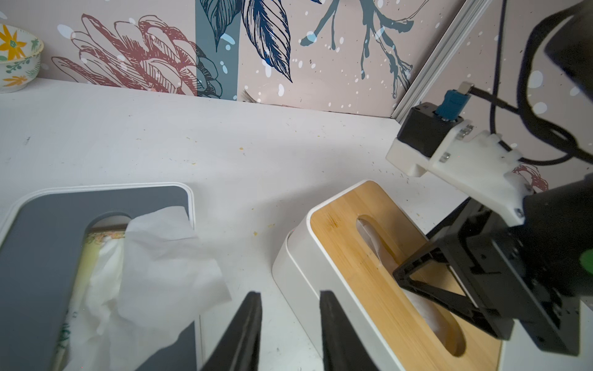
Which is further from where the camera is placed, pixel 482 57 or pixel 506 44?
pixel 482 57

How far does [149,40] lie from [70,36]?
0.11 m

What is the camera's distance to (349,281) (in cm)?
15.6

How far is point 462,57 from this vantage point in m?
0.59

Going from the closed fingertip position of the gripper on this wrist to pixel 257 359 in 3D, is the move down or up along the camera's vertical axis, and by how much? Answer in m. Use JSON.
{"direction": "down", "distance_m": 0.021}

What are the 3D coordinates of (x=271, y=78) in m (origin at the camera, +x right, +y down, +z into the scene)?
(-0.052, -0.240, 0.518)

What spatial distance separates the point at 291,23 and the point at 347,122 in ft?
0.86

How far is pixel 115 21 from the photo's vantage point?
1.146 feet

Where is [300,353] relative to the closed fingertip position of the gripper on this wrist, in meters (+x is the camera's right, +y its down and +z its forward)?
(0.008, 0.105, 0.105)

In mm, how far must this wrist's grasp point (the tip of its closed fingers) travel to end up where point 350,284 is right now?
76

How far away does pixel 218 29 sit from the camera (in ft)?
1.36

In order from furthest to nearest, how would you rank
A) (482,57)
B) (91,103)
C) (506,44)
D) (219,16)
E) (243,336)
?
(482,57)
(506,44)
(219,16)
(91,103)
(243,336)

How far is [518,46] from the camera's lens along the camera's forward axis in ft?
1.61

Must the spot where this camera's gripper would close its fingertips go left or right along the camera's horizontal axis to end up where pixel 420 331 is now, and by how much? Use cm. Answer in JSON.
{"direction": "right", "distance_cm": 9.2}

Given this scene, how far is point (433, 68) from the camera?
642mm

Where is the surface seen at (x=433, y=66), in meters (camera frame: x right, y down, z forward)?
(0.434, -0.332, 0.641)

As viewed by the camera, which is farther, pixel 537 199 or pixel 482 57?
pixel 482 57

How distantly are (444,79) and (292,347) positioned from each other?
0.77 meters

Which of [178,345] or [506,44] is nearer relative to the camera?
[178,345]

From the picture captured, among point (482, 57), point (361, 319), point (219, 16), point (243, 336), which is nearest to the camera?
point (243, 336)

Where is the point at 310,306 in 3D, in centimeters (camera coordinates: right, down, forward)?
(1.6, 10.8, 19.2)

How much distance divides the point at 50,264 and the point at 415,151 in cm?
27.3

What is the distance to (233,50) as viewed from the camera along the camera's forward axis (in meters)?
0.45

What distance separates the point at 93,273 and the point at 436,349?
25.1cm

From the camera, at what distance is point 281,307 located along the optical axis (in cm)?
22.3

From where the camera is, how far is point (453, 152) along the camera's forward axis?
15.4cm

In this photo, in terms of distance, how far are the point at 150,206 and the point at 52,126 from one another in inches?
9.36
